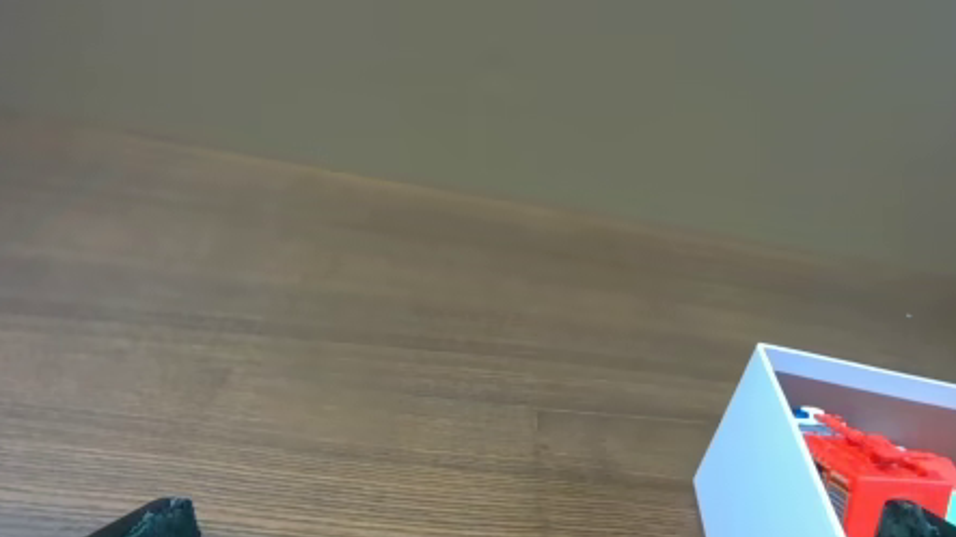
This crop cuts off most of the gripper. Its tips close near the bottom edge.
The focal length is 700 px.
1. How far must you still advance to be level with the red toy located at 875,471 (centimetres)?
13.7 cm in the pointing direction.
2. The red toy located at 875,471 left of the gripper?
no
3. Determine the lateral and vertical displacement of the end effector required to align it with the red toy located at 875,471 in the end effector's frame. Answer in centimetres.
Go 12.8 cm to the right and 10.7 cm down.
